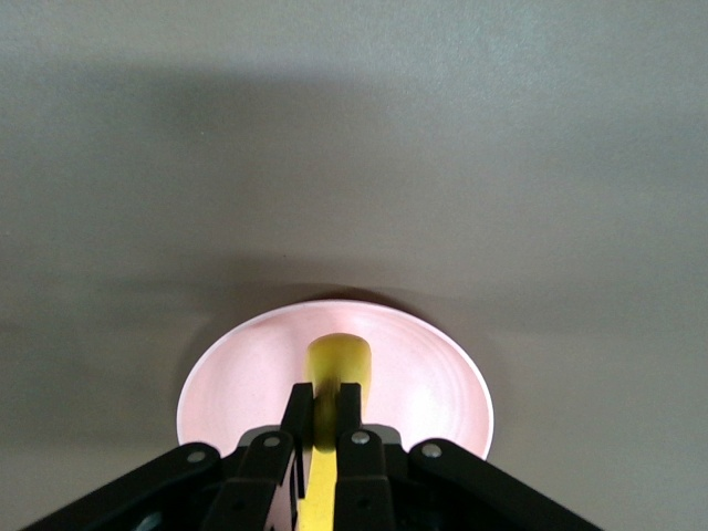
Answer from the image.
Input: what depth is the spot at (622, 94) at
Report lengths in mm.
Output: 216 millimeters
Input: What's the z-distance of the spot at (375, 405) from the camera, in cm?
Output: 27 centimeters
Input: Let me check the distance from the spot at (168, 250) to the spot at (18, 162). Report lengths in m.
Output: 0.09 meters
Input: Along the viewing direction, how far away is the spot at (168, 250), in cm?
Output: 24 centimeters
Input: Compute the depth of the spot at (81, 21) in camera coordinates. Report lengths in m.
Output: 0.20 meters
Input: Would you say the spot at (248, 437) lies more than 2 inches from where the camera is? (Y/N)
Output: Y
